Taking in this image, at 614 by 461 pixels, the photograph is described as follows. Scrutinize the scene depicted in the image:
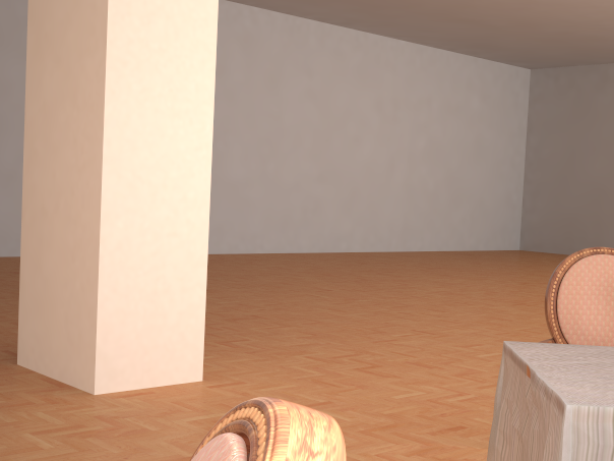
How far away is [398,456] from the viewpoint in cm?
369

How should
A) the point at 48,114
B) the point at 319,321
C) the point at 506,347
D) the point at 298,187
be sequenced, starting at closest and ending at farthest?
the point at 506,347 → the point at 48,114 → the point at 319,321 → the point at 298,187

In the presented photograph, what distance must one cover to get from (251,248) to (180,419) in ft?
35.5

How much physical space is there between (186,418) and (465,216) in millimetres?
15025

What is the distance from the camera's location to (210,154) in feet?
16.1

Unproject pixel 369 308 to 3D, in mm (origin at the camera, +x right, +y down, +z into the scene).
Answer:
(588, 736, 8448)

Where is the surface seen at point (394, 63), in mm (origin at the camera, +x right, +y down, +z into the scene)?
(1653, -3129, 16931)

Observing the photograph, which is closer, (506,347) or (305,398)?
(506,347)

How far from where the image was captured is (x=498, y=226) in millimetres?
19435

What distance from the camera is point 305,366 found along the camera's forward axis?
5503mm

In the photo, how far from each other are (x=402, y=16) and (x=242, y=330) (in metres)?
9.26

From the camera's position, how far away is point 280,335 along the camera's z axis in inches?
262

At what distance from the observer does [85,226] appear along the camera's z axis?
15.1 ft

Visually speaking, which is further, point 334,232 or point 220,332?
point 334,232

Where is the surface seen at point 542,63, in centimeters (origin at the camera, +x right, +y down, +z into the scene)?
(496, -351, 1891)

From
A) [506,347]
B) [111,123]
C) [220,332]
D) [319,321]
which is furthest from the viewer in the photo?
[319,321]

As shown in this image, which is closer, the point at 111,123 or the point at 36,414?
the point at 36,414

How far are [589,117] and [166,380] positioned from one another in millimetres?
15758

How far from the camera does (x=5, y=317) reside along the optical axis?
6.94 meters

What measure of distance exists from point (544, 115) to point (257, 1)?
8063 mm

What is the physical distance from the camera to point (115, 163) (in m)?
4.54

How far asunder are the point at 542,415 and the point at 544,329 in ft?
19.3

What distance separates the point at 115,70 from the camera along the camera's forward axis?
450 cm
